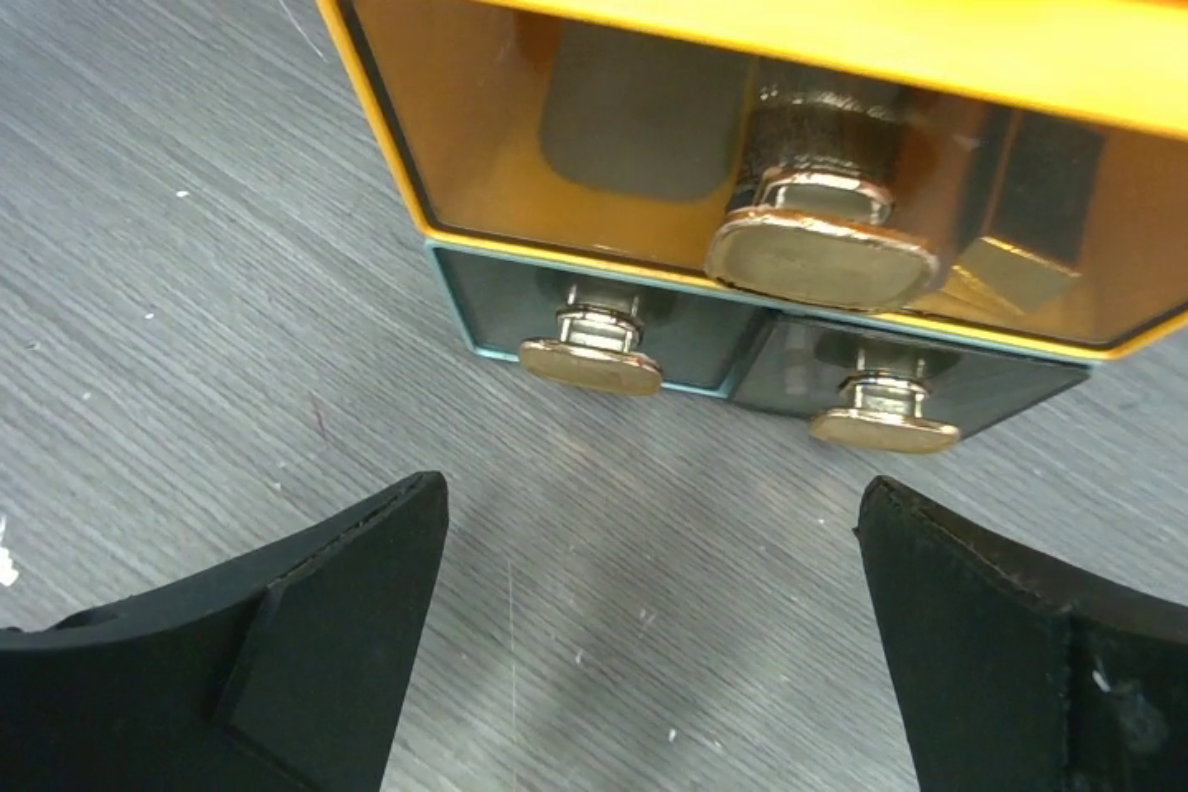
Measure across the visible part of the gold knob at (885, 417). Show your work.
Real size ≈ 2.1 cm
Edge pixels: (883, 449), (890, 374)
Size in pixels = sqrt((890 - 883)^2 + (449 - 374)^2) = 75 px
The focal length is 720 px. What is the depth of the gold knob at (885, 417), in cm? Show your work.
Depth = focal length * real size / size in pixels = 720 * 2.1 / 75 = 20.2 cm
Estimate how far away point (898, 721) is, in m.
0.210
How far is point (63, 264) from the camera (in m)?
0.229
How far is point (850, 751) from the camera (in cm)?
20.7
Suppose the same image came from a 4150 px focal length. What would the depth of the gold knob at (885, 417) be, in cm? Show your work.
Depth = focal length * real size / size in pixels = 4150 * 2.1 / 75 = 116.2 cm
